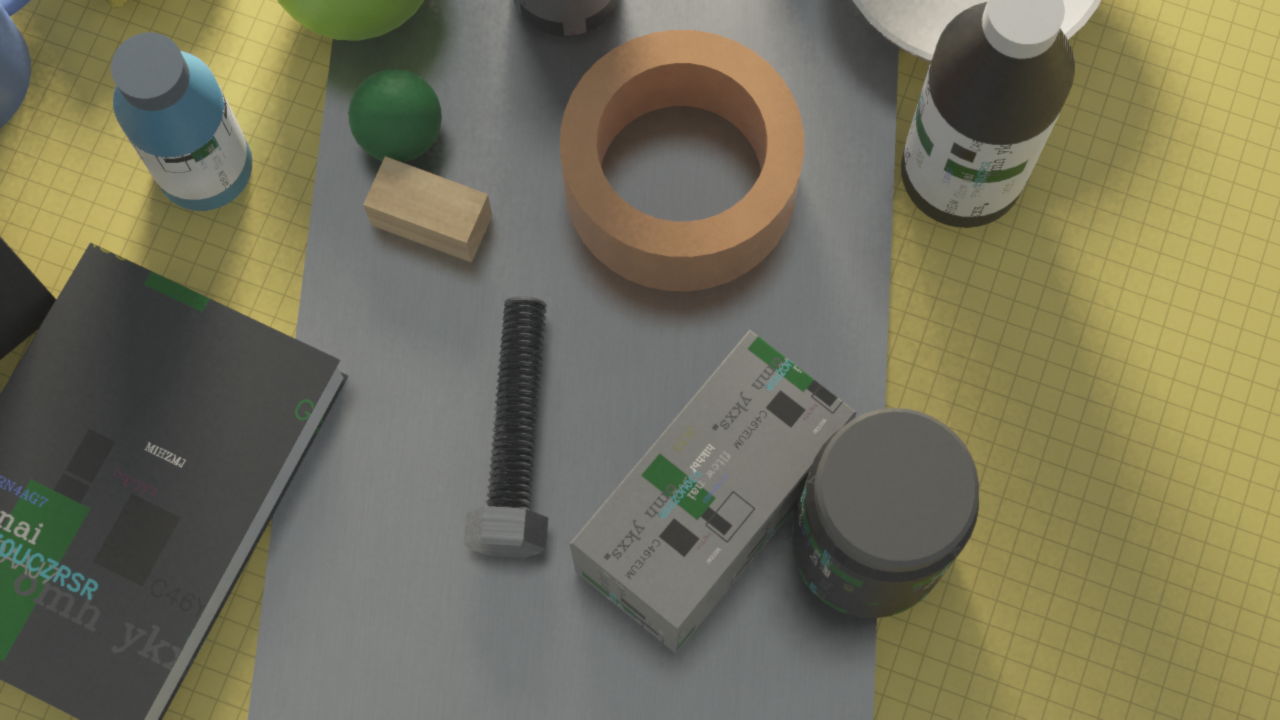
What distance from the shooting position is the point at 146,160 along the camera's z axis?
0.893 metres

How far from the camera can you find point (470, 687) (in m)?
0.878

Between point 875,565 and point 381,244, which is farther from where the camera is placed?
point 381,244

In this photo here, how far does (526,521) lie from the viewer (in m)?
0.868

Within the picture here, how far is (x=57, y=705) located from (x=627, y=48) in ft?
1.238

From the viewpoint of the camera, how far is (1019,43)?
78.1 cm

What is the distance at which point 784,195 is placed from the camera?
890 mm

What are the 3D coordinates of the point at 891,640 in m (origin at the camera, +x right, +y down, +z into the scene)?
(0.110, 0.123, 0.884)

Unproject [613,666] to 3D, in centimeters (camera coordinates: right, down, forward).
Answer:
(-1.2, 13.3, 88.0)

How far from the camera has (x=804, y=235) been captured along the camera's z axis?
935 millimetres

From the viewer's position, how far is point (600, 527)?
831mm

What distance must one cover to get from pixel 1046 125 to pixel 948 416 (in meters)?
0.146

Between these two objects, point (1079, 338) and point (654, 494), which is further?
point (1079, 338)

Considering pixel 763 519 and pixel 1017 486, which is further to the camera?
pixel 1017 486

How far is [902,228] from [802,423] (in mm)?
139

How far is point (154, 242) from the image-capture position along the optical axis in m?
0.938

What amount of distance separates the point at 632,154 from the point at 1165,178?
9.81 inches

